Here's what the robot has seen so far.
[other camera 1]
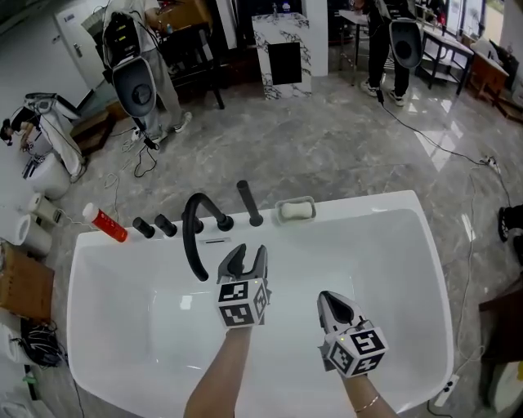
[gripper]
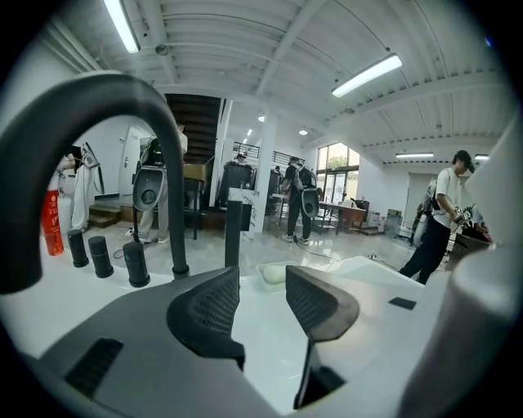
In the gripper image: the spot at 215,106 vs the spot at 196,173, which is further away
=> The spot at 215,106
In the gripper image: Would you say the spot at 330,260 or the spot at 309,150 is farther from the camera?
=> The spot at 309,150
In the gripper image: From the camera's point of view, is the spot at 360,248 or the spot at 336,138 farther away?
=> The spot at 336,138
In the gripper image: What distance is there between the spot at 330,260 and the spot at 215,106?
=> 5.88 meters
